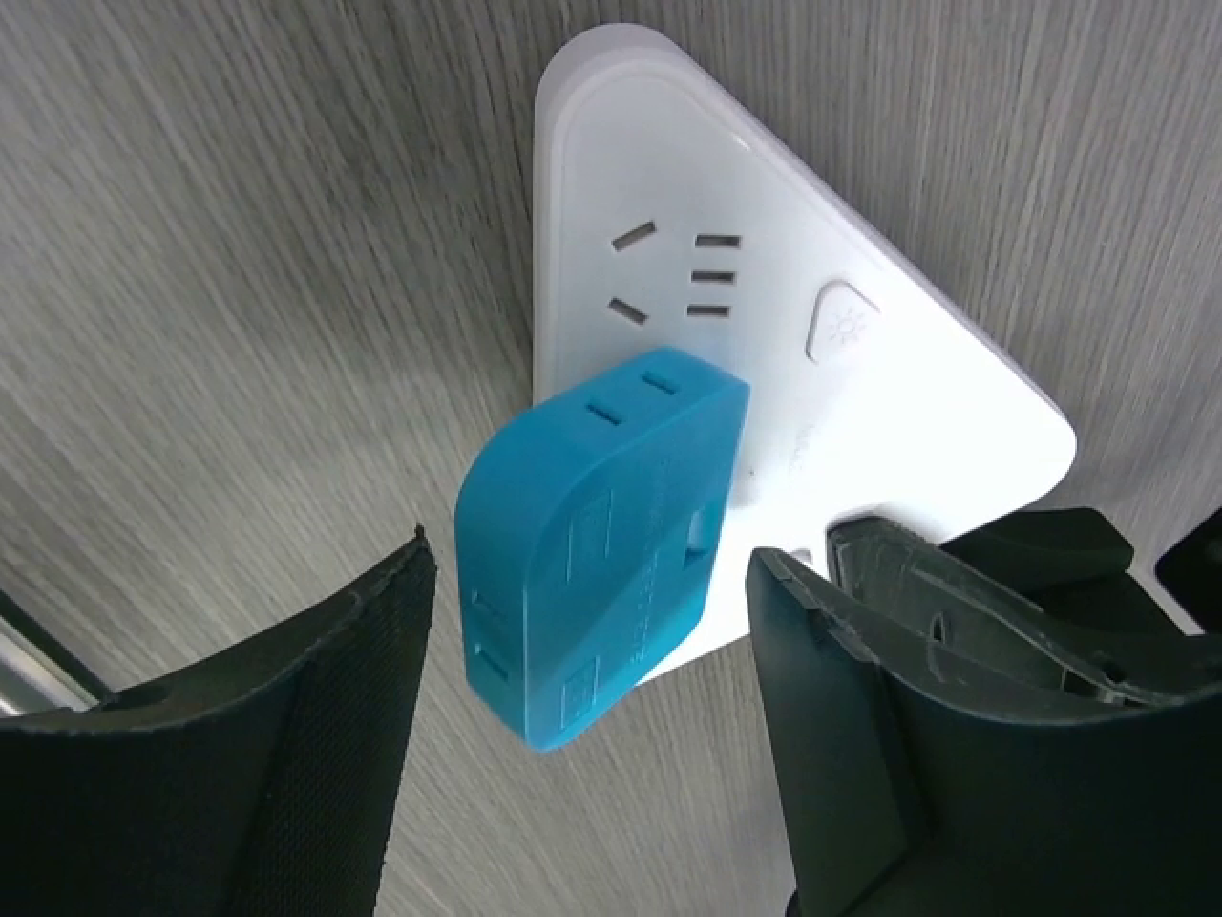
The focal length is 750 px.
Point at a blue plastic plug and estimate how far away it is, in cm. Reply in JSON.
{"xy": [602, 537], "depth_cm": 11.3}
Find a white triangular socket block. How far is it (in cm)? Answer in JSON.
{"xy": [879, 365], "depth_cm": 13.8}
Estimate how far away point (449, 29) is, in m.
0.131
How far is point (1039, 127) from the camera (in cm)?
17.8
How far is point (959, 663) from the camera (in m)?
0.086
